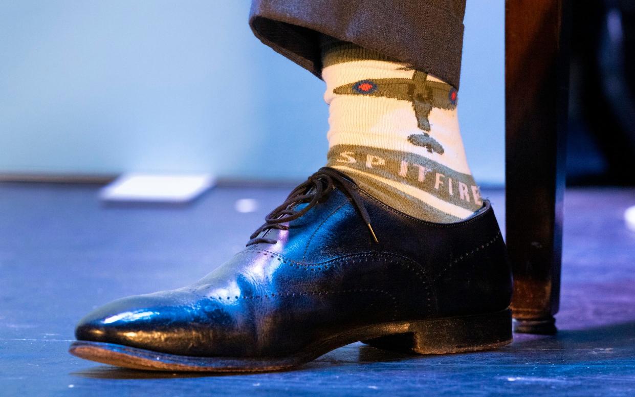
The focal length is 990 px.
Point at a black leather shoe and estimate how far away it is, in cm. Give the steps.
Pixel: (321, 291)
Opposite edges: (76, 333), (505, 257)
Apparent size = sqrt((505 - 76)**2 + (333 - 257)**2) = 436 px
Real size ~ 27.7 cm
Depth = focal length * real size / apparent size = 990 * 27.7 / 436 = 62.9 cm
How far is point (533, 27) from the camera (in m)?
0.74
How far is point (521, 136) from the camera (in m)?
0.75
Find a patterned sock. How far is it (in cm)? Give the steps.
Pixel: (397, 134)
Opposite edges: (327, 43), (461, 218)
Apparent size = sqrt((461 - 327)**2 + (218 - 43)**2) = 220 px
Real size ~ 15.1 cm
Depth = focal length * real size / apparent size = 990 * 15.1 / 220 = 68.0 cm
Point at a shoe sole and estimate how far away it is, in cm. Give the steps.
Pixel: (373, 334)
Opposite edges: (71, 353), (510, 331)
Apparent size = sqrt((510 - 71)**2 + (353 - 331)**2) = 440 px
Real size ~ 28.7 cm
Depth = focal length * real size / apparent size = 990 * 28.7 / 440 = 64.6 cm
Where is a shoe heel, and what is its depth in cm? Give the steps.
Pixel: (451, 334)
Opposite edges: (366, 343), (510, 328)
Apparent size = sqrt((510 - 366)**2 + (343 - 328)**2) = 145 px
Real size ~ 9.7 cm
Depth = focal length * real size / apparent size = 990 * 9.7 / 145 = 66.2 cm
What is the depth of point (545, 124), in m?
0.74
